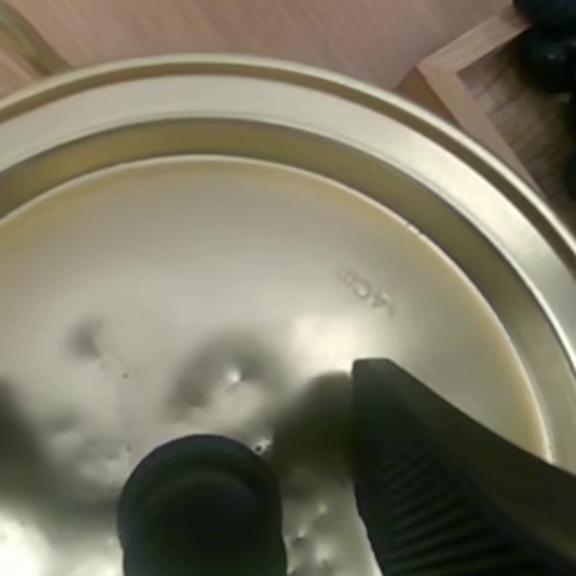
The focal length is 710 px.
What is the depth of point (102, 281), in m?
0.13
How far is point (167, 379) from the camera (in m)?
0.13
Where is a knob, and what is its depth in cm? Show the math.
Pixel: (200, 537)
Edge pixels: (122, 550), (282, 534)
Span in the image = √((282 - 122)² + (550 - 534)²) = 161 px
Real span ≈ 2.3 cm
Depth = focal length × real span / span in the image = 710 × 2.3 / 161 = 10.1 cm
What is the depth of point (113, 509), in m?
0.12
